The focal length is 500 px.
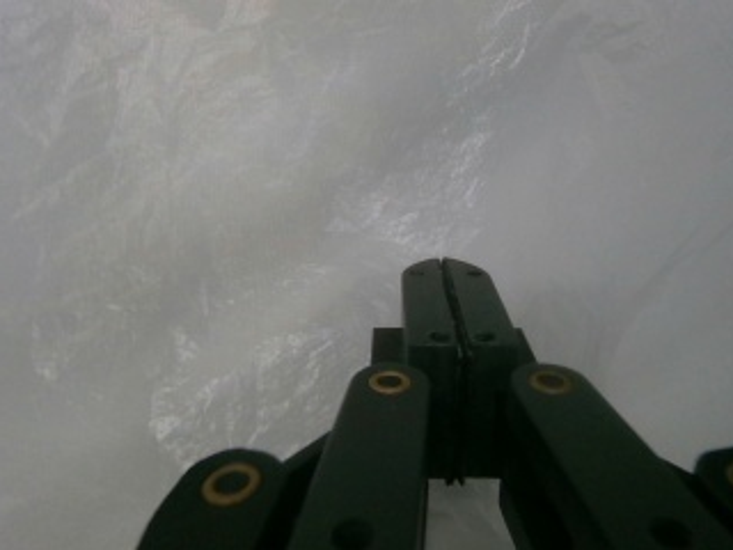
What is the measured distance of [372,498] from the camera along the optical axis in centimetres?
5.3

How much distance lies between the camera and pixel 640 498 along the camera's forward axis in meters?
0.051

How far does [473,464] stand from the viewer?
8.2 cm

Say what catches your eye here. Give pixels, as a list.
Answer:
- plastic bag (191, 207)

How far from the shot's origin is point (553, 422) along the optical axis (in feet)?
0.212

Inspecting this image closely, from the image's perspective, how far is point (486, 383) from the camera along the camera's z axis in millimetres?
80

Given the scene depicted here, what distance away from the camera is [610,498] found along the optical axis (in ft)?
0.169
